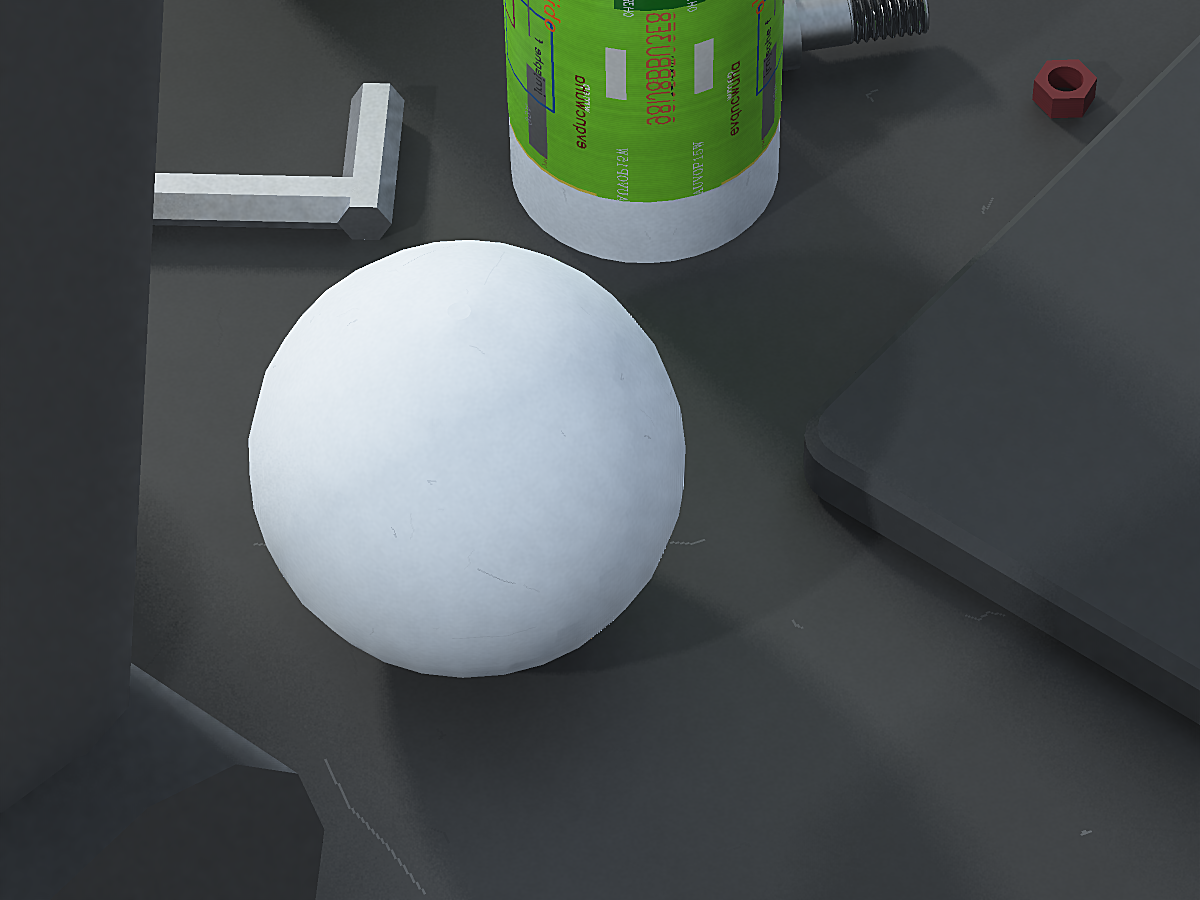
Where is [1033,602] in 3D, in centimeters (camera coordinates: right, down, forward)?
(6.8, 2.4, 63.5)

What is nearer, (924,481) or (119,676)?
(119,676)

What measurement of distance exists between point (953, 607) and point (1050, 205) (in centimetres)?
8.0

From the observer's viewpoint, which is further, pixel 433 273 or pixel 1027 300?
pixel 1027 300

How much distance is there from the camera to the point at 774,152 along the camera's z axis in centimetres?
69.5

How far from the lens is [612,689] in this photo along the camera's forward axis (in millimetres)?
634

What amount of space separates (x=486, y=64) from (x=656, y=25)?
80 millimetres

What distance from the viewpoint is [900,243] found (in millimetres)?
695

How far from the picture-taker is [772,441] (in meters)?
0.667

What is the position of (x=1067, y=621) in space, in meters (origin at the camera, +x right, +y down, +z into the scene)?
(0.073, 0.027, 0.632)

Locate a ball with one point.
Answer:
[467,458]

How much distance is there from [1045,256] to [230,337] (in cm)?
13.7

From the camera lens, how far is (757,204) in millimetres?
697

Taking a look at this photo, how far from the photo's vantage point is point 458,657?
606mm

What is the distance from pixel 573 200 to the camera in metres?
0.686

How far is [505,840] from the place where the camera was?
0.616m

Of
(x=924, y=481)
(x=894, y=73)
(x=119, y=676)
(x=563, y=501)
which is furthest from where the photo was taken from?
(x=894, y=73)

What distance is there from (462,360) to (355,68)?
0.147 meters
